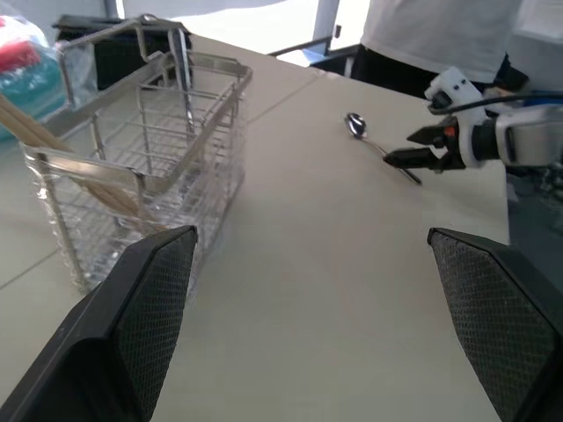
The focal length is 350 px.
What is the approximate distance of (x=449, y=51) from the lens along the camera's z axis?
2.750 ft

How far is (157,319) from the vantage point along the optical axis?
0.071 metres

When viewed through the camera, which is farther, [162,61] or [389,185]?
[389,185]

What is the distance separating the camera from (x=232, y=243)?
33.4 cm

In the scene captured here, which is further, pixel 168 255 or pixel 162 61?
pixel 162 61

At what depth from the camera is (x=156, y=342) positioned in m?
0.071

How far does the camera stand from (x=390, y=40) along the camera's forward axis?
0.852 metres

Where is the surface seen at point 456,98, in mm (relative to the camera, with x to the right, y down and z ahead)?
(192, -127, 382)

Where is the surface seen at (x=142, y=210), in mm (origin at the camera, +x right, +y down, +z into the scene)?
(-75, -1, 188)

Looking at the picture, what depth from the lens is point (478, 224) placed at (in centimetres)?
41.1

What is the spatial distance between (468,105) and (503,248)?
13.82 inches

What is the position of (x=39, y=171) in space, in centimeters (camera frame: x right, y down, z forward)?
(-12.8, -2.1, 18.1)

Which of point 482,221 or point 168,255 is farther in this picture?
point 482,221

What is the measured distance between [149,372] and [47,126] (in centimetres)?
18.0

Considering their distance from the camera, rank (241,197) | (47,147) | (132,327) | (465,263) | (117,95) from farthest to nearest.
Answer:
(241,197) > (117,95) > (47,147) > (465,263) > (132,327)

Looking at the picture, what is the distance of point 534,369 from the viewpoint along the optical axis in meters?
0.060

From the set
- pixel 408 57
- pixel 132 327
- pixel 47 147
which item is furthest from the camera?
pixel 408 57

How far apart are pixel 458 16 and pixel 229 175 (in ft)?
2.580

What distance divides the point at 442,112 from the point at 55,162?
372 mm

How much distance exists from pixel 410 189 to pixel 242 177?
21.6 centimetres

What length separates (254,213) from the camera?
371 millimetres

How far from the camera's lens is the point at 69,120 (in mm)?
206

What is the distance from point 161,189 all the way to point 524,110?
0.367 meters
